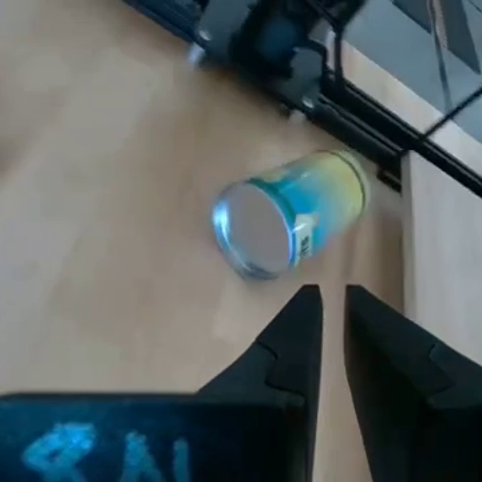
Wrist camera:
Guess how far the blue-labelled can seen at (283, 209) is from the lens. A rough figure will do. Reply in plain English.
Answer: Somewhere near 0.26m.
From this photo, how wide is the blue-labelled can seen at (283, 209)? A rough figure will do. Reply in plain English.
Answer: I'd estimate 0.06m.
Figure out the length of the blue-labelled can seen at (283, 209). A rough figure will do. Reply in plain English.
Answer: close to 0.12m
